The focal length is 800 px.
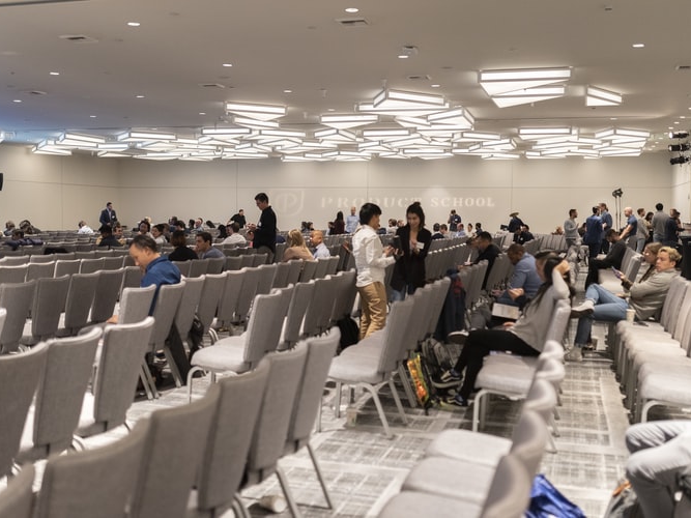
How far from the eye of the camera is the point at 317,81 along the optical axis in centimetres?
1559

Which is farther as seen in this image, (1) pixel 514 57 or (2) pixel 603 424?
(1) pixel 514 57

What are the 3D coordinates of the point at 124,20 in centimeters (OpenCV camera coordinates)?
(-295, -320, 1071)

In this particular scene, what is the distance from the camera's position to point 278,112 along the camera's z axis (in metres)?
19.2

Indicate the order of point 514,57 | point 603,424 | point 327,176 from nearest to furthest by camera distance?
point 603,424
point 514,57
point 327,176

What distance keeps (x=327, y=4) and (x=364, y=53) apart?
3023 mm

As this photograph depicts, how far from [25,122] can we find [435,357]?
66.9ft

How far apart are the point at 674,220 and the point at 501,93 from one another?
9.24 m

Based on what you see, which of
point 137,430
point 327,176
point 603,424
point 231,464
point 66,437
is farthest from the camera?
point 327,176

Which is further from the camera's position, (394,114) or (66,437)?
(394,114)

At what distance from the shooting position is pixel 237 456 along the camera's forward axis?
10.2ft

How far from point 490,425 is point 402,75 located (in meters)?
9.80

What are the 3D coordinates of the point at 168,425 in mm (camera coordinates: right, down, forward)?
(-552, 518, 2491)

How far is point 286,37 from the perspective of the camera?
458 inches

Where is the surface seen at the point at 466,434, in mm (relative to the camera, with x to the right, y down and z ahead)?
(619, 896, 4047)

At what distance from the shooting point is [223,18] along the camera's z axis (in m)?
10.5

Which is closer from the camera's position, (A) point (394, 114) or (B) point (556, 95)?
(B) point (556, 95)

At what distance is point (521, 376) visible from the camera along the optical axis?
537 centimetres

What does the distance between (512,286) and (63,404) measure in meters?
5.82

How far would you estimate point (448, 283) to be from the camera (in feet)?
24.7

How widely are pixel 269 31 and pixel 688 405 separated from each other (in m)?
8.14

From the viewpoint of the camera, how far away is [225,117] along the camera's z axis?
2140cm

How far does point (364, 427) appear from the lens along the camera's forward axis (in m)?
6.00
